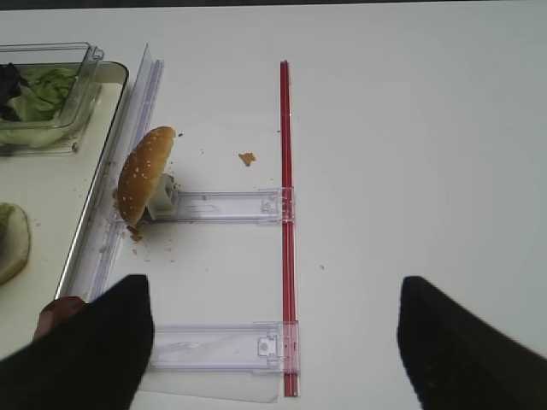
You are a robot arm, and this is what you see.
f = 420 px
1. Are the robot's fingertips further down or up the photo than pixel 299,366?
Up
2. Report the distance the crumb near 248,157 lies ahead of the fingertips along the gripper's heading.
13.0 in
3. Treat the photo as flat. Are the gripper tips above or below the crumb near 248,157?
Below
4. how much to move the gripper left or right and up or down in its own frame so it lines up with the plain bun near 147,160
4.0 in left; 1.0 in down
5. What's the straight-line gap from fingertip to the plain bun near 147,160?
9.8 in
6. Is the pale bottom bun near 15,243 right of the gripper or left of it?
Left
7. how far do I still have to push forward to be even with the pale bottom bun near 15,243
9.2 in
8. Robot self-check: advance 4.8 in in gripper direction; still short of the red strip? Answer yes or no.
Yes
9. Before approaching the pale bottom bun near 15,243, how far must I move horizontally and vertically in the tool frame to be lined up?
9.0 in left; 4.1 in down
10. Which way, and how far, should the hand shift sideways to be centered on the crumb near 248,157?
1.1 in left
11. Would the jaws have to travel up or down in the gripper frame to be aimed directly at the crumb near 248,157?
Down
